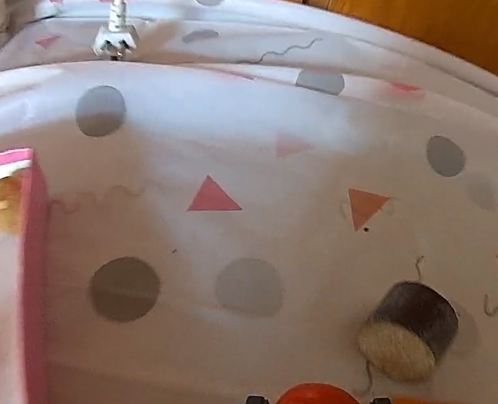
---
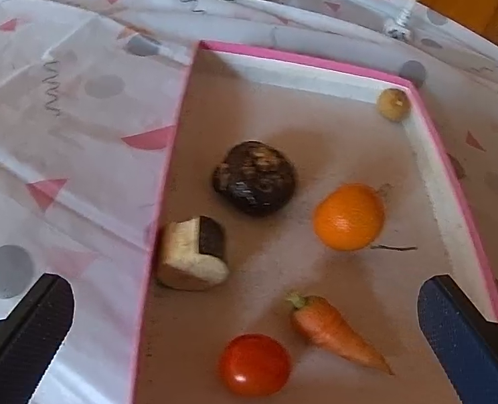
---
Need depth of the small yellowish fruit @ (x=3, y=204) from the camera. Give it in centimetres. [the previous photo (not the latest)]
15.8 centimetres
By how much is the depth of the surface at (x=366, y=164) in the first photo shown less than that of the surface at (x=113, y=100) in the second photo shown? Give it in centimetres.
4.7 centimetres
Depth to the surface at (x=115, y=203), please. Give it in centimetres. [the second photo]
22.9 centimetres
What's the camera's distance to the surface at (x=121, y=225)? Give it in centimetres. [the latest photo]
22.0 centimetres
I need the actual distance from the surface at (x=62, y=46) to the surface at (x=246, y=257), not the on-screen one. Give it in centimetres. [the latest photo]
24.7 centimetres
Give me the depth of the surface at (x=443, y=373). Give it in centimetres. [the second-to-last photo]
15.4 centimetres
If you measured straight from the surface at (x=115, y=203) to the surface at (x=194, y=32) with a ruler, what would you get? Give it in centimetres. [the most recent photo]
20.6 centimetres
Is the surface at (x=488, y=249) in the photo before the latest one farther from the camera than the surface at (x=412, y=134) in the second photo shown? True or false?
false
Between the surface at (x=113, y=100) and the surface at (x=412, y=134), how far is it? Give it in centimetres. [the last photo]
23.6 centimetres
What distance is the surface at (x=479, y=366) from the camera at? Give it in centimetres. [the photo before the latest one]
15.8 centimetres
